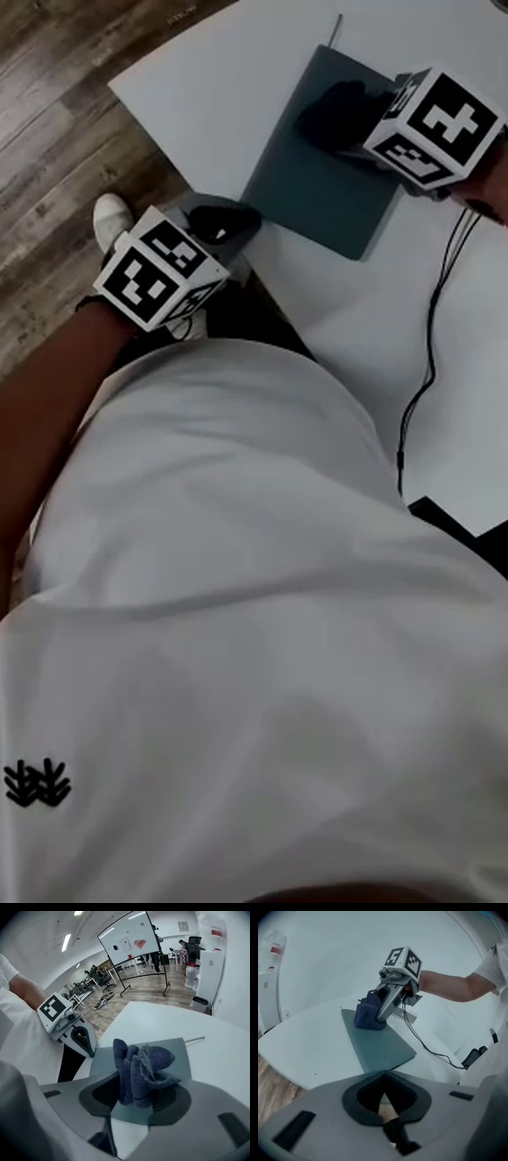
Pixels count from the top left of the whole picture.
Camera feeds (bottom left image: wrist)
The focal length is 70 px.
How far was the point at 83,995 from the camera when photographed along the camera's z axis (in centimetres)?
373.1

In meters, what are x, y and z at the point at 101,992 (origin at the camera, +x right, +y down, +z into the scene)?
(-1.041, -1.871, 2.895)

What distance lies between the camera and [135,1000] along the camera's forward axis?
1551 millimetres

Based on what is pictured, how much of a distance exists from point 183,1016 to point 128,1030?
147mm

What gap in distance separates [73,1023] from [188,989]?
1865 mm

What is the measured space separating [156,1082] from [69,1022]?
22.9cm

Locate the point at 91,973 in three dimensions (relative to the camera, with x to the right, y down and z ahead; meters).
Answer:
(-1.392, -2.417, 2.304)

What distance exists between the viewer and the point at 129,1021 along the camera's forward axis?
0.217m

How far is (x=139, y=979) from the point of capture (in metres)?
2.081

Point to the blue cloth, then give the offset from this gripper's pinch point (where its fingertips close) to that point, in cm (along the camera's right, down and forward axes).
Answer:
(142, 1069), offset (1.0, -1.5, -3.5)

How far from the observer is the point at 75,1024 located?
191 millimetres

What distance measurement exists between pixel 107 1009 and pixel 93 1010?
0.692 meters

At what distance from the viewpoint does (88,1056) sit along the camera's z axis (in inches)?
7.59

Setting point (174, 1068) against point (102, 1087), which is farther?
point (174, 1068)

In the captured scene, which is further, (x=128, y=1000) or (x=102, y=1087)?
(x=128, y=1000)

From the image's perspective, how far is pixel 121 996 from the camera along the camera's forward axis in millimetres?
1911

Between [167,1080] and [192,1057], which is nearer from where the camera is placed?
[167,1080]

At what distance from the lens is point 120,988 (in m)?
2.264
